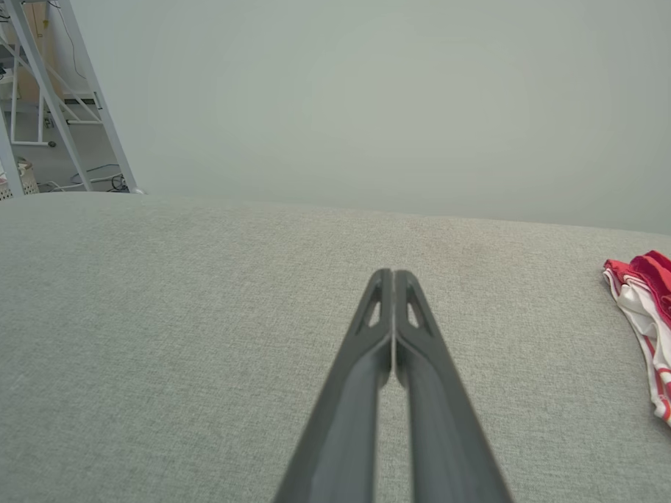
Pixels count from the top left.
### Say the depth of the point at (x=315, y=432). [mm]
61

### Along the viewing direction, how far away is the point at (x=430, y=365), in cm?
7

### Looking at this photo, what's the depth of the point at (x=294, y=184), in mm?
768

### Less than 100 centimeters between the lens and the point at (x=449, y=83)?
yes

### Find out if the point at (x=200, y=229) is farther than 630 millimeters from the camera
no

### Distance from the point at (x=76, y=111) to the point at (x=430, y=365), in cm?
335

